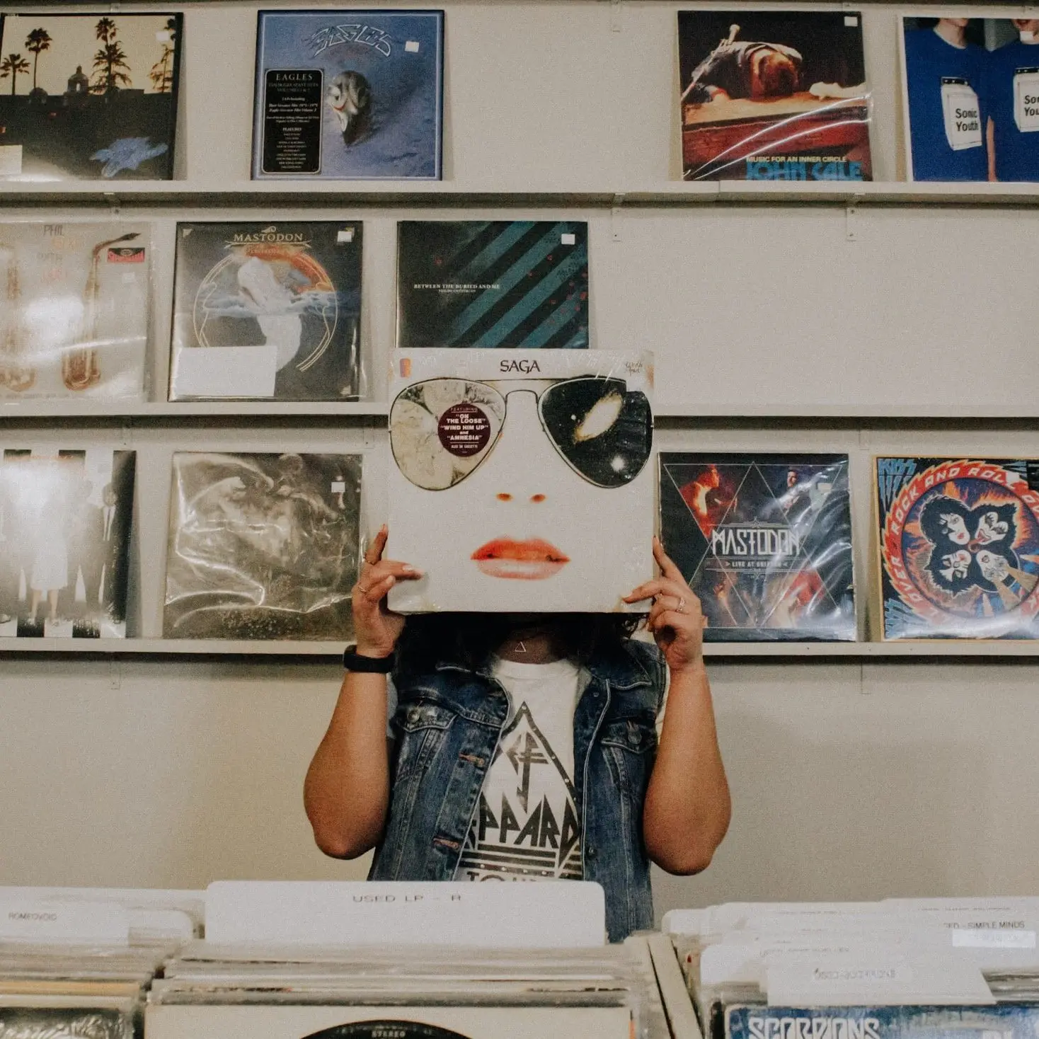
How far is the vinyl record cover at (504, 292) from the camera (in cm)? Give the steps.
Opposite edges: (398, 284), (589, 284)
True size ≈ 38.0 cm
Size in the image = 589 - 398 = 191 px
Focal length ≈ 900 px
Depth = focal length · true size / size in the image = 900 · 38.0 / 191 = 179.1 cm
